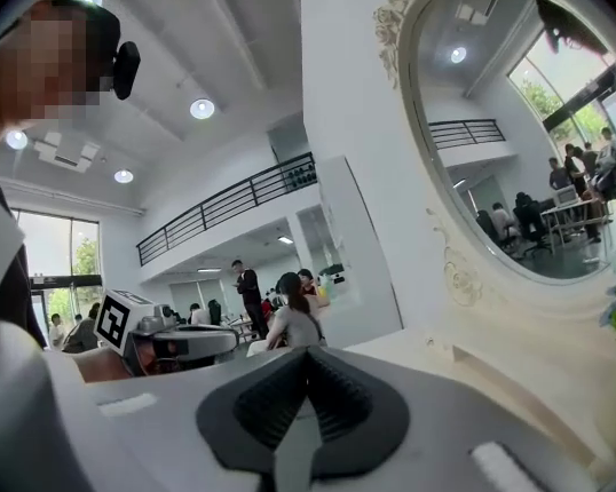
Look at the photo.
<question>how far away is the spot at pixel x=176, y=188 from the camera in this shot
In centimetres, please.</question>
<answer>I'd say 438.4 cm.</answer>
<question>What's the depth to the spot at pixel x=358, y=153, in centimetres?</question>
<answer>Close to 96.0 cm.</answer>
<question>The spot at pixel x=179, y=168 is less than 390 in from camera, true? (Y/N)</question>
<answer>Y.</answer>
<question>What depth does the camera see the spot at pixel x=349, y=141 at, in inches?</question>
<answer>Approximately 40.5 in.</answer>
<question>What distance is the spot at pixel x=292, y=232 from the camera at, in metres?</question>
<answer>I'd estimate 3.623 m.</answer>
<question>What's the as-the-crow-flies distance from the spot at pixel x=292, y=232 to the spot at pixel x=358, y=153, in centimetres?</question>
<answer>Looks like 274.9 cm.</answer>
